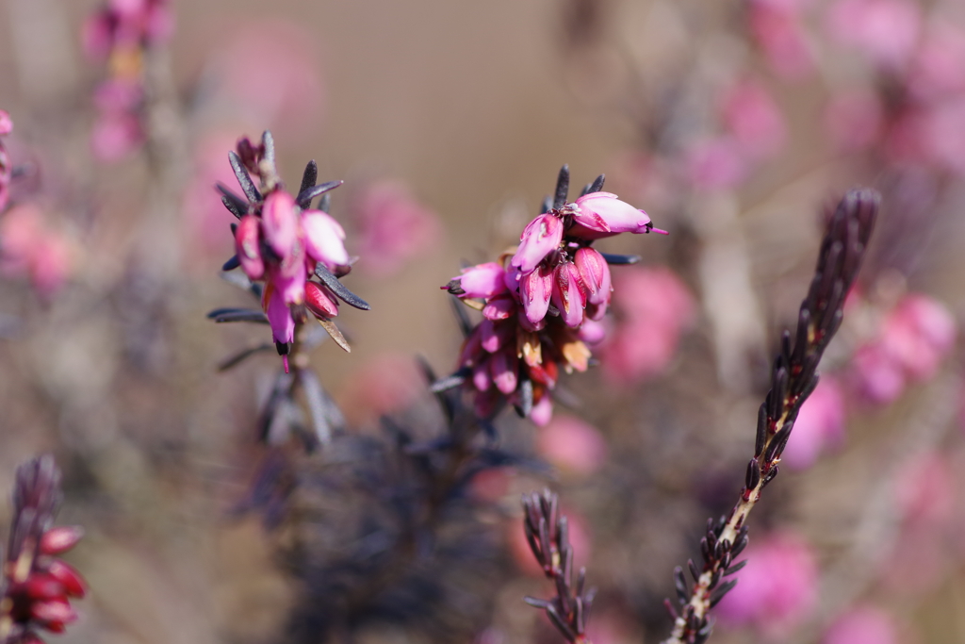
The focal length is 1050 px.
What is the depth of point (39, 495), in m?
0.10
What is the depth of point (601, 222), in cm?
8.5
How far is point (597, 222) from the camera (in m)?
0.09
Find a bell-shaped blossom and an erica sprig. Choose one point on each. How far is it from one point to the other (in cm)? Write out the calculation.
Bell-shaped blossom: pixel (606, 216), depth ≈ 8.5 cm
Erica sprig: pixel (543, 300), depth ≈ 8.6 cm
Gap in the image plane ≈ 0.8 cm
Depth gap = 8.6 - 8.5 = 0.1 cm
Distance = sqrt(gap in the image plane^2 + depth gap^2) = sqrt(0.8^2 + 0.1^2) = 0.8 cm
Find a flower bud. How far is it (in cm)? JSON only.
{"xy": [249, 247], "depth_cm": 8.3}
